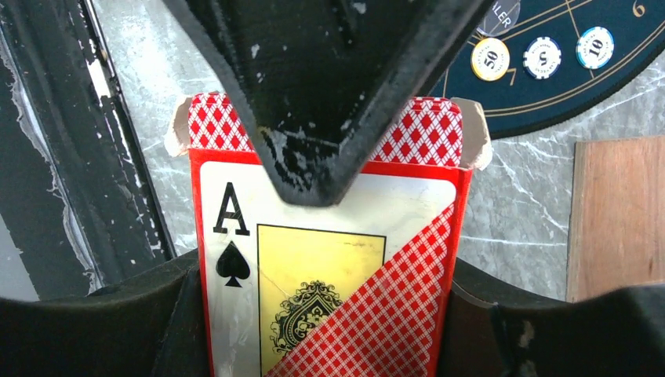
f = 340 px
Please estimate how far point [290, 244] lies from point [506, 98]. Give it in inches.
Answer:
13.0 inches
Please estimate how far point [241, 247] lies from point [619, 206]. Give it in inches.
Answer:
17.2 inches
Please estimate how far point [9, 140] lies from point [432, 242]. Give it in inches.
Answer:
14.4 inches
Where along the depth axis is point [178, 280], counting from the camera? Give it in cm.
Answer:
8.2 centimetres
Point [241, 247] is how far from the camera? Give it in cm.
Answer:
8.5 centimetres
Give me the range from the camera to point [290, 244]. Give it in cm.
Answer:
8.3 centimetres
